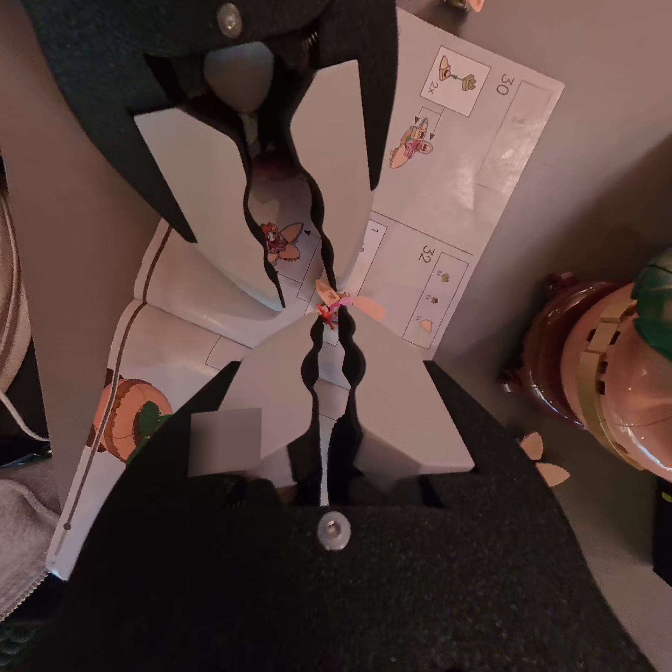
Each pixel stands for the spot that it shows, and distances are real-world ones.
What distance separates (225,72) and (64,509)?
26.0 centimetres

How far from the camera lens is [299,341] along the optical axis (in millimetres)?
103

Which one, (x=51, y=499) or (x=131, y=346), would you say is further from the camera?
(x=51, y=499)

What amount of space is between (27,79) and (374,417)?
0.26m

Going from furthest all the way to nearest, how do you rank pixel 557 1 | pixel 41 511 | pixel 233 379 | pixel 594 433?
pixel 41 511 → pixel 557 1 → pixel 594 433 → pixel 233 379

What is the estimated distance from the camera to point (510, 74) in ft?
0.49

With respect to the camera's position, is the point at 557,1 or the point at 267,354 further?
the point at 557,1

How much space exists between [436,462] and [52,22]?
0.14 meters

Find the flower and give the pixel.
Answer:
(333,307)

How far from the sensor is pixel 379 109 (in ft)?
0.32

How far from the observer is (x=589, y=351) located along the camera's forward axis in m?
0.11

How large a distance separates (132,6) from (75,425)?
0.21 meters

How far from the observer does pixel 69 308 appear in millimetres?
170

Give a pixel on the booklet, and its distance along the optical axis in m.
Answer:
(454,182), 0.157 m

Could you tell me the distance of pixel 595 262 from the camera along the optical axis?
0.16 meters

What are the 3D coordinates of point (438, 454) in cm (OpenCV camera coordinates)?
(2.4, 2.8, 6.6)

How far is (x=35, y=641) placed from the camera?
0.24 metres

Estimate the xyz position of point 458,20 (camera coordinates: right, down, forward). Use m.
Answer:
(0.065, -0.167, 0.149)

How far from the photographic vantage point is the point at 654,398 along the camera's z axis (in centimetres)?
9.4
